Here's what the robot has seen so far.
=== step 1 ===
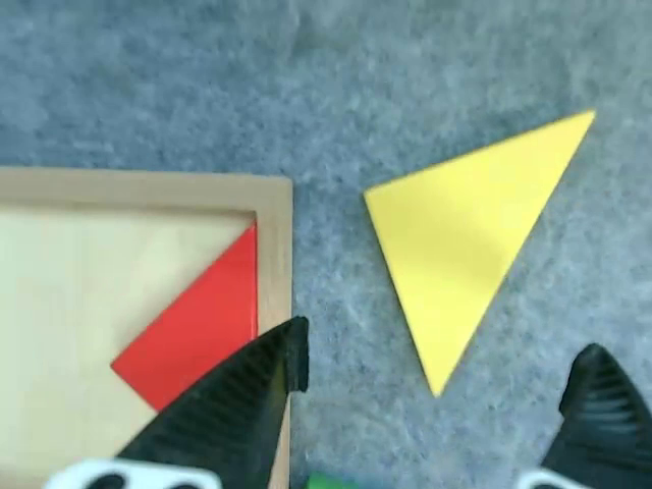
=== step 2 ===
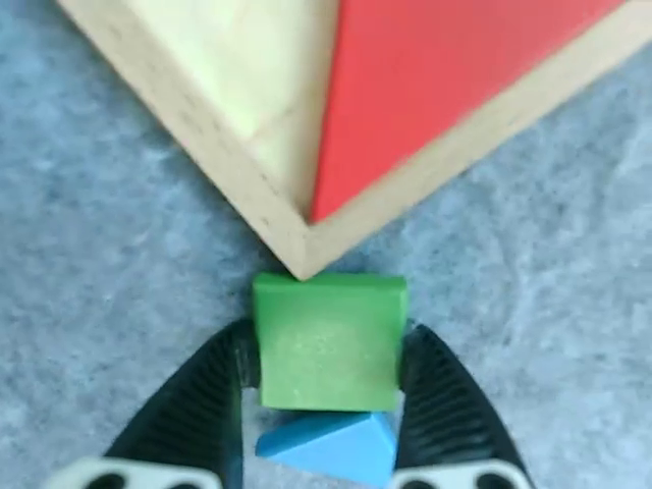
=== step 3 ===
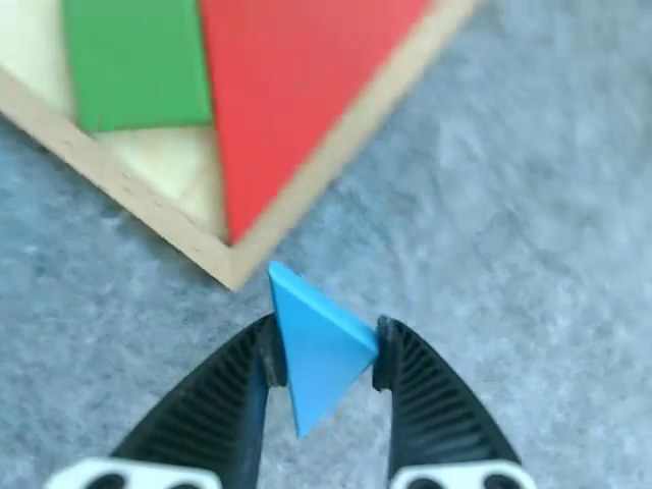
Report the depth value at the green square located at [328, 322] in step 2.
0.103m

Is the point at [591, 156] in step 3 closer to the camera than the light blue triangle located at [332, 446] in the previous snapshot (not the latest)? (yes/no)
no

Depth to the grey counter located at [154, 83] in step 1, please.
0.141m

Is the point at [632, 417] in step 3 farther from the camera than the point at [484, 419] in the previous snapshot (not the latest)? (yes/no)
yes

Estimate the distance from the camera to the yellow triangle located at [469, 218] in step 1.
0.138m

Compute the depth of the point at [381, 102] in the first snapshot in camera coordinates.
0.138m

